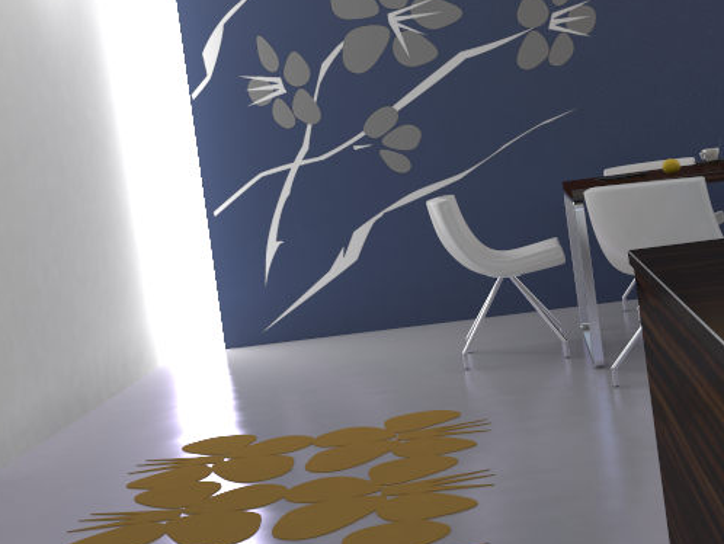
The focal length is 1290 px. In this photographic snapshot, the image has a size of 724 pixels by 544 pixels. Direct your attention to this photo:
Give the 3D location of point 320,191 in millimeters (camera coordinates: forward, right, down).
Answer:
(7770, -250, -488)

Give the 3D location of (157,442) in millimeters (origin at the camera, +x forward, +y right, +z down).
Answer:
(5343, -837, 698)

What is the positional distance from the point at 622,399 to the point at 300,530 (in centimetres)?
167

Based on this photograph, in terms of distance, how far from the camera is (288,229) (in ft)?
25.6

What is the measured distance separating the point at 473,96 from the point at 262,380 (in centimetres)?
222

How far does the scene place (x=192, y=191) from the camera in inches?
321

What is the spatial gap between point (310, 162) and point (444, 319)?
1.24 meters

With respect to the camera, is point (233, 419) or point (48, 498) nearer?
point (48, 498)

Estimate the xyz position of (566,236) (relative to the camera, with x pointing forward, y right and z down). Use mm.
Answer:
(7629, 1211, -212)

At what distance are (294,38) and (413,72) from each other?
748 millimetres

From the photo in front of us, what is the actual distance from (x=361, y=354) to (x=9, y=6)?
8.40ft

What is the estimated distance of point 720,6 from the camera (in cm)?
739

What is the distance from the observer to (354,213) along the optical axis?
776cm

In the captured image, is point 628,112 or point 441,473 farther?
point 628,112

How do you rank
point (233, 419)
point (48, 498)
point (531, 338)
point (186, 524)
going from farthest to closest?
1. point (531, 338)
2. point (233, 419)
3. point (48, 498)
4. point (186, 524)

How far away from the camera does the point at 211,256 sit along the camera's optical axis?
819 cm

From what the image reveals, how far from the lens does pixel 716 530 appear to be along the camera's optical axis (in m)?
1.29

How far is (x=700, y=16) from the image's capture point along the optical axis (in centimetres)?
741

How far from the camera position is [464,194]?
25.2 ft

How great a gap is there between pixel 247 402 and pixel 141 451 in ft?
2.85

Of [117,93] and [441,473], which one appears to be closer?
[441,473]

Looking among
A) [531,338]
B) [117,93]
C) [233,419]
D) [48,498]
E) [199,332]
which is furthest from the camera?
[199,332]

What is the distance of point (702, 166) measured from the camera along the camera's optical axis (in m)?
6.13
